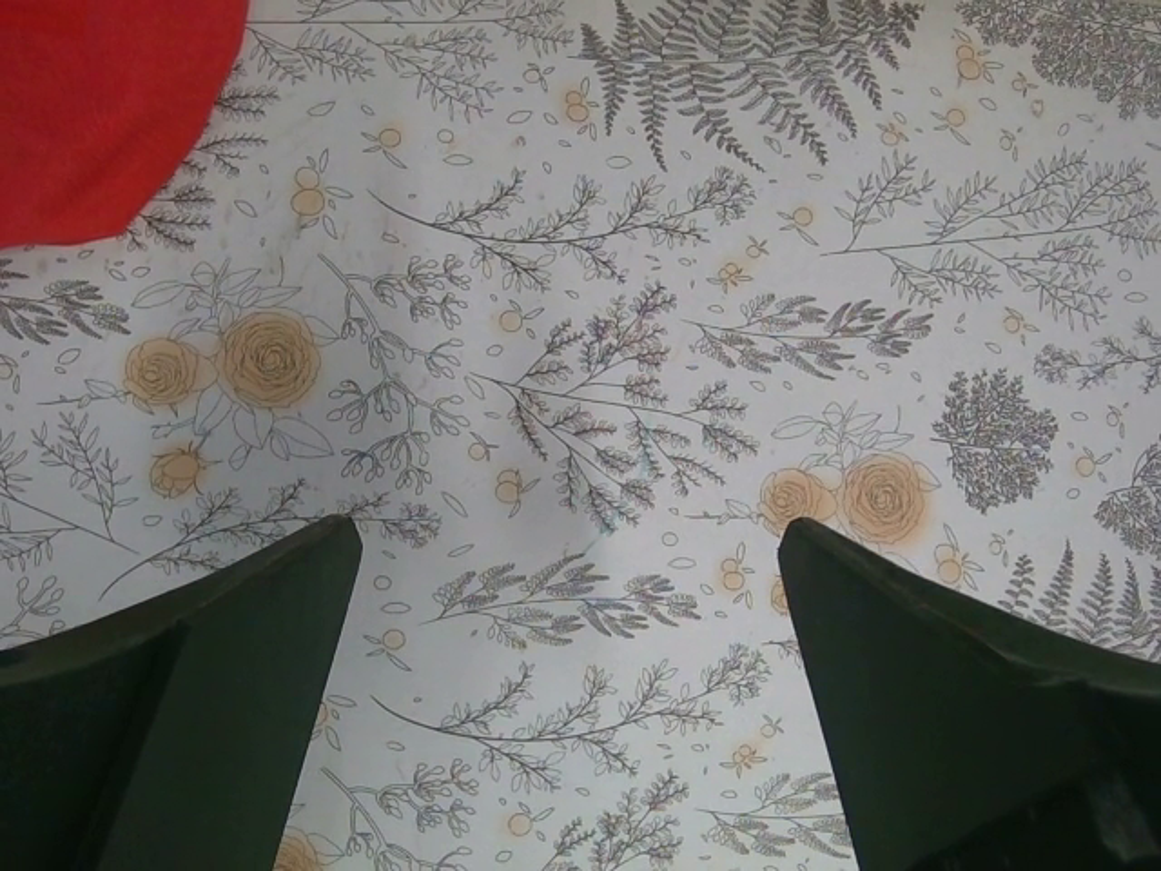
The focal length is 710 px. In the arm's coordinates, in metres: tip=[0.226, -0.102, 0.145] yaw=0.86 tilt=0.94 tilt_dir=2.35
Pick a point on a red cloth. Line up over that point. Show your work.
Red cloth: at (111, 82)
Where the gripper would land: (532, 512)
Offset right in the image ≈ -0.153 m
Offset up in the image ≈ 0.153 m
Image right, in the arm's axes = (cos(yaw), sin(yaw)) = (cos(0.86), sin(0.86)) = (0.652, 0.758)
Image up, in the arm's axes = (-sin(yaw), cos(yaw)) = (-0.758, 0.652)
Move = offset right * image right + offset up * image up = -0.153 * (0.652, 0.758) + 0.153 * (-0.758, 0.652) = (-0.216, -0.016) m
Goal = tip + move = (0.226, -0.102) + (-0.216, -0.016) = (0.010, -0.118) m
Length of the move = sqrt((-0.216)^2 + (-0.016)^2) = 0.217 m
Lined up to begin with (within 0.02 m)? 0.217 >= 0.02, so no
